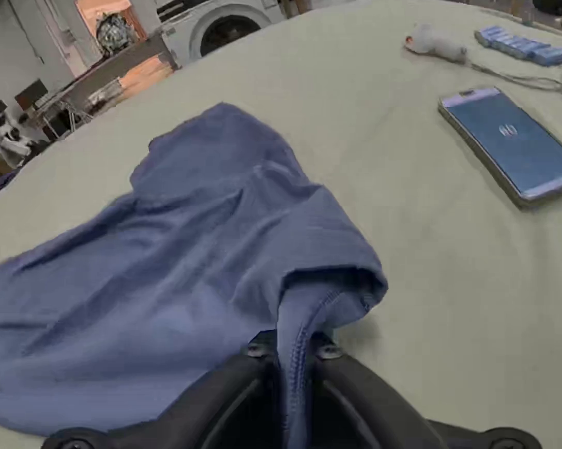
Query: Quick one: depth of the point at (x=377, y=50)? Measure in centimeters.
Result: 42 centimetres
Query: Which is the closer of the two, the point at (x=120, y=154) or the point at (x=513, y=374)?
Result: The point at (x=513, y=374)
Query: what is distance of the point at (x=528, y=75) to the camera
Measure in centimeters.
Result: 24 centimetres
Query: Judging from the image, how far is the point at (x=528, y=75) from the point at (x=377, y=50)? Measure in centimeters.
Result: 25 centimetres
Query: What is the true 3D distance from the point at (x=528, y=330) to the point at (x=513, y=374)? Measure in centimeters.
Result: 3 centimetres
